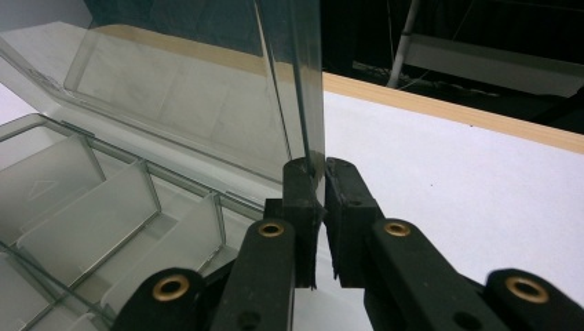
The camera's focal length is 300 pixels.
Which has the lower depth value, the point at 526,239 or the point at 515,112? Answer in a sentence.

The nearer one is the point at 526,239.

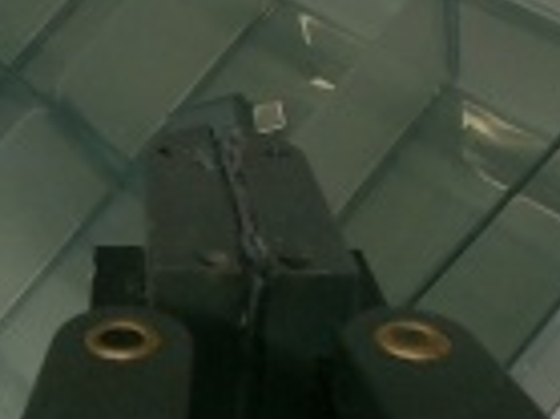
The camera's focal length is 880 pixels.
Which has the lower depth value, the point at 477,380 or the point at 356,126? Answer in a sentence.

The nearer one is the point at 477,380.

